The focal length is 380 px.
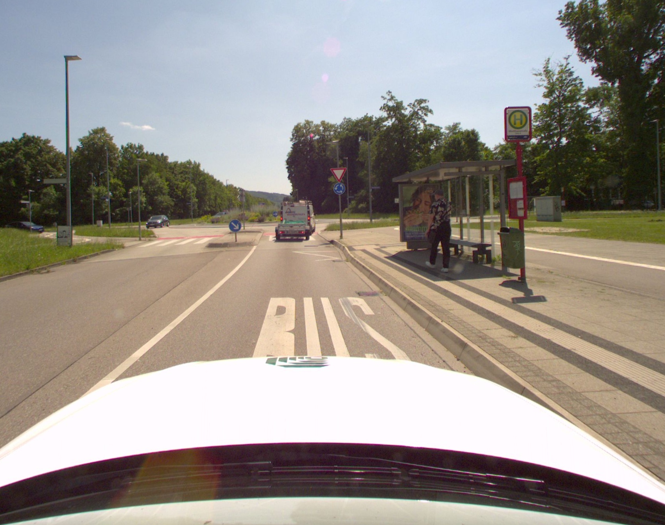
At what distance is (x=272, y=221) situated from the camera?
38859 millimetres

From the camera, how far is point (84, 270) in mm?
11585

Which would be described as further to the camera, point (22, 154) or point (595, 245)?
point (22, 154)

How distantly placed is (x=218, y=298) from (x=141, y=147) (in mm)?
78777

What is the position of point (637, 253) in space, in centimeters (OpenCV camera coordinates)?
(714, -29, 992)

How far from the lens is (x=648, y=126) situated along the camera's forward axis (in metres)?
50.3

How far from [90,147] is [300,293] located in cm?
7500

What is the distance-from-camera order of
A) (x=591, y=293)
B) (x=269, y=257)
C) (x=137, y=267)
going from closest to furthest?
1. (x=591, y=293)
2. (x=137, y=267)
3. (x=269, y=257)

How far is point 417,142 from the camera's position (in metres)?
62.1

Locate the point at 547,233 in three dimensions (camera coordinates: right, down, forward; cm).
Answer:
(851, -127, 1633)

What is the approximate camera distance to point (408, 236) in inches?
499

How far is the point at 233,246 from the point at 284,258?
16.3 feet

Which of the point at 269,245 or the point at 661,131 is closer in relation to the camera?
the point at 269,245

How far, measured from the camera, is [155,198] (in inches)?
2714

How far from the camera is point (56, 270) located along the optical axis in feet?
38.7

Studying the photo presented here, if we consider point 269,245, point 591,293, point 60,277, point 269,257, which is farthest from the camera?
point 269,245

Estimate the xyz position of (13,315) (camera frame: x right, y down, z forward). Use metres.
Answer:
(-5.36, 0.88, 5.96)

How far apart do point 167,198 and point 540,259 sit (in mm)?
73197

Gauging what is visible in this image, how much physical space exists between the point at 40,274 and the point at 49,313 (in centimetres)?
697

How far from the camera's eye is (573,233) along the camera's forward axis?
15.6 meters

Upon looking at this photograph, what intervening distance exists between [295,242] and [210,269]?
28.1 ft

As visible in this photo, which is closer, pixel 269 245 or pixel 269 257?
pixel 269 257

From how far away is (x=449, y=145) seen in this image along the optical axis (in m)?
57.2
